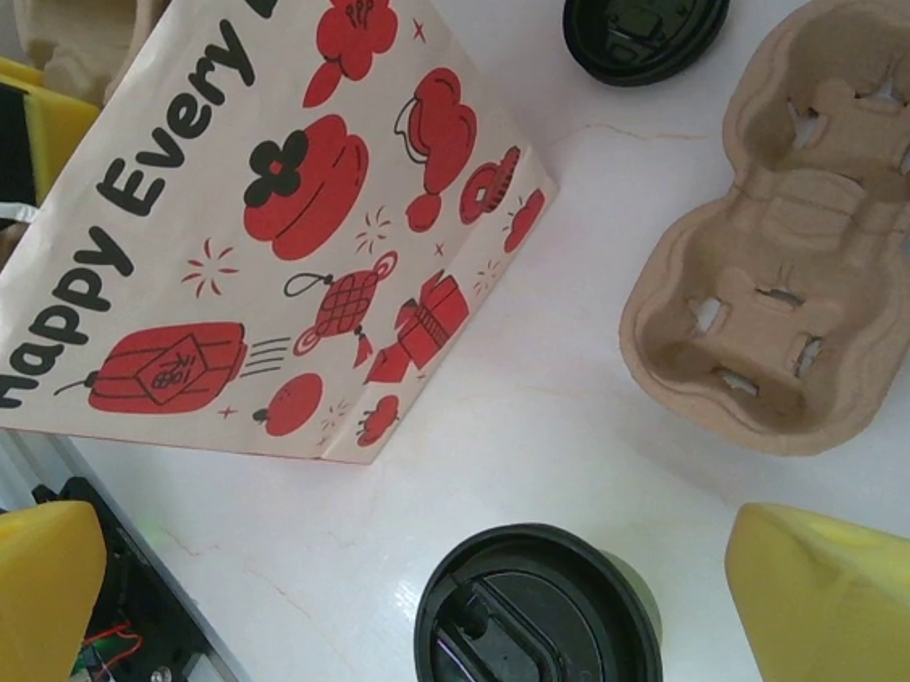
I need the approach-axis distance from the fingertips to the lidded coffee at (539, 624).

7.4 cm

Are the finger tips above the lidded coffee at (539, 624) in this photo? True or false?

true

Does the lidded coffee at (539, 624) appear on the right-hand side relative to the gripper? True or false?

true

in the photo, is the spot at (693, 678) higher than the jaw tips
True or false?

false

